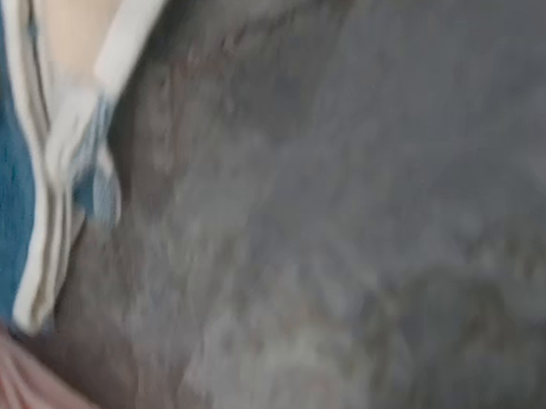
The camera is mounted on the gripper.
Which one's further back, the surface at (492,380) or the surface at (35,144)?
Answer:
The surface at (35,144).
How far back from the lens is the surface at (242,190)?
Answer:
119 mm.
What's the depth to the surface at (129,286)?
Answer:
148 mm.
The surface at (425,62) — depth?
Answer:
95 mm.
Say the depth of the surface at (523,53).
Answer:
87 mm.
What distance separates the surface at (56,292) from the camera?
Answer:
171 mm.
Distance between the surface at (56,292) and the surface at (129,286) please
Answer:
40 mm.
